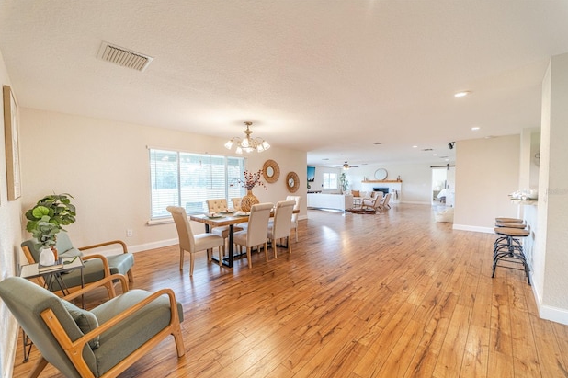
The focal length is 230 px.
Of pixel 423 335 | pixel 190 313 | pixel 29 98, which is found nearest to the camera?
pixel 423 335

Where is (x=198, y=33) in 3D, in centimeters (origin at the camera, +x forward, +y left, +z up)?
(166, 62, 113)

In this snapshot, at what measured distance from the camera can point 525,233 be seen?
2.86 m

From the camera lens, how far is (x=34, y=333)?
1.13 metres

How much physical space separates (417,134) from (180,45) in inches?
201

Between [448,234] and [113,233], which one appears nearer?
[113,233]

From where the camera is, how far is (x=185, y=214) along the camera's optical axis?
3.02 metres

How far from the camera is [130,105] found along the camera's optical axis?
3.18m

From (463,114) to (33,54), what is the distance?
17.3 ft

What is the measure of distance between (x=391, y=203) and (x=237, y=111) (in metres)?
11.8

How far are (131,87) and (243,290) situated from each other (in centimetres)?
269

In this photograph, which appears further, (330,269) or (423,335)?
(330,269)

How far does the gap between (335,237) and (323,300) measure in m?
2.91

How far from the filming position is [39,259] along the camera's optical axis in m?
1.86

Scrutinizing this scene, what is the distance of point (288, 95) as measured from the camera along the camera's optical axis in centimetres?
281

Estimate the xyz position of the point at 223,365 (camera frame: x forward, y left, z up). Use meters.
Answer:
(1.60, 0.43, -1.26)

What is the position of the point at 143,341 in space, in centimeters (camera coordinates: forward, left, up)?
(145, 90, -99)

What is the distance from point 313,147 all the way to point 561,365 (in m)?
6.09

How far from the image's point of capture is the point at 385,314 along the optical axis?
86.5 inches

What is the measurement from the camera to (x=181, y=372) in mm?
1548

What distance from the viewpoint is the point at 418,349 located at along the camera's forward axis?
1724 millimetres

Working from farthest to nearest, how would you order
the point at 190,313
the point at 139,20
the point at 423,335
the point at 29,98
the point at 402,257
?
the point at 402,257
the point at 29,98
the point at 190,313
the point at 423,335
the point at 139,20

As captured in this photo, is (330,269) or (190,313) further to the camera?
(330,269)
